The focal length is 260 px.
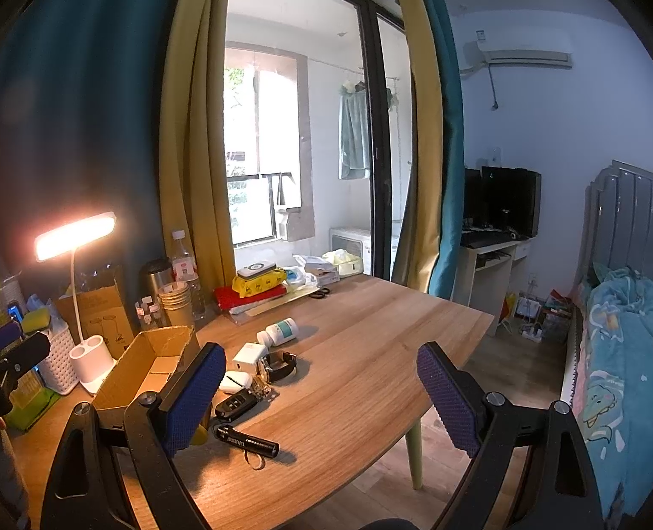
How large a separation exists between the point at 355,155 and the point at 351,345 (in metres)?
1.855

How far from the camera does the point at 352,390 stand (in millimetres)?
376

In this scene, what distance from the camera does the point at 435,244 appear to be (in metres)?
1.169

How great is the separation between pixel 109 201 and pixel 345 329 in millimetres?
617

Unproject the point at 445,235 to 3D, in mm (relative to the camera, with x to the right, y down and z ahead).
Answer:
(543, -136, 1113)

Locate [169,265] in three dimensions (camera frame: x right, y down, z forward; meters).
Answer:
(-0.375, 0.000, 0.547)

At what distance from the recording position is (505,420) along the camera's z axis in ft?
0.185

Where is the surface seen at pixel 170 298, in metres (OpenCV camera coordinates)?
(-0.331, 0.069, 0.485)

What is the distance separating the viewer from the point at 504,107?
1457 mm

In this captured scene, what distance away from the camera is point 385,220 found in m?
1.297

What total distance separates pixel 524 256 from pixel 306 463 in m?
1.902

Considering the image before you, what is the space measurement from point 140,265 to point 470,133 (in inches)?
90.68

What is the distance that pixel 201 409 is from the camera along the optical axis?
0.082 meters

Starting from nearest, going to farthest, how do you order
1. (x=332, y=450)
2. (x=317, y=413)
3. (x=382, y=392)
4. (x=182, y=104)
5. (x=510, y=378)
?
(x=332, y=450) → (x=317, y=413) → (x=382, y=392) → (x=182, y=104) → (x=510, y=378)

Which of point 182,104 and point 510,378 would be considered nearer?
point 182,104

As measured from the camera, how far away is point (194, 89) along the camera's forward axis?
491 millimetres

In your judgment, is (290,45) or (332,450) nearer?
(332,450)

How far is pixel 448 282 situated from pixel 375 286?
561mm

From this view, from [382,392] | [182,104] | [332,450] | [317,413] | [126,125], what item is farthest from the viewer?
[182,104]

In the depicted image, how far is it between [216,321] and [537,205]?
6.551 feet

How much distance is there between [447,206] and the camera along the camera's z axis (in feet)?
3.521

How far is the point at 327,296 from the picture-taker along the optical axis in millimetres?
708

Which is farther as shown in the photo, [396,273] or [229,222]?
[396,273]
